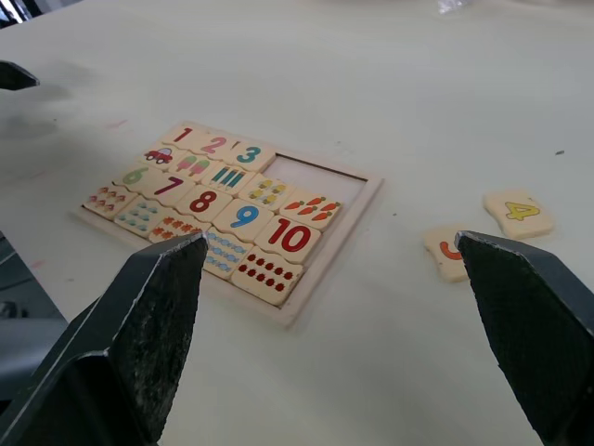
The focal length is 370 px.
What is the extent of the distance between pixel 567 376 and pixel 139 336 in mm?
73

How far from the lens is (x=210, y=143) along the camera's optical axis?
0.319m

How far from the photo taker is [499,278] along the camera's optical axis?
0.082 meters

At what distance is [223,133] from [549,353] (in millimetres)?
304

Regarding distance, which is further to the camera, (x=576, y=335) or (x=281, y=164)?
(x=281, y=164)

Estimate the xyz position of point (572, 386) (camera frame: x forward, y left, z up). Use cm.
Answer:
(6.1, -4.6, -2.7)

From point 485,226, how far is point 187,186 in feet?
0.691

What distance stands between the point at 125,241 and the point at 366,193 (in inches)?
6.69

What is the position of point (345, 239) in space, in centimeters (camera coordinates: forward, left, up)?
(22.9, -3.0, -1.0)

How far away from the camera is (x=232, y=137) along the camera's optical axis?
12.66 inches

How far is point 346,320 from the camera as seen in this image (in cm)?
19.2

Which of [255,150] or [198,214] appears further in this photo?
[255,150]

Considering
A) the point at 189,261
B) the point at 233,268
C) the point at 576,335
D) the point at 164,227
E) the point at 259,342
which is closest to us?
the point at 576,335

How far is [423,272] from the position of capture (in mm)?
205

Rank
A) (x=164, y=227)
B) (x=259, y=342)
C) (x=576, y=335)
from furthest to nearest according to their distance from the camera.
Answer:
(x=164, y=227), (x=259, y=342), (x=576, y=335)

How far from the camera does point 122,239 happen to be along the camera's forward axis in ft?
0.837

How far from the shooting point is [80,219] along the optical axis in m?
0.275

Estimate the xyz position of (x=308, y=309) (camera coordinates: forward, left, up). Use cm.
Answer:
(19.9, -0.6, -4.7)

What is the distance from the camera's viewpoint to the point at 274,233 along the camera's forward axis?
237mm

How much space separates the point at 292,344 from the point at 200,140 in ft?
0.691

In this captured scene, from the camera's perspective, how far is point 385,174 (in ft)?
0.875

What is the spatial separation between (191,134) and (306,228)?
0.539 feet

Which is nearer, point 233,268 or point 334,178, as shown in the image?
point 233,268
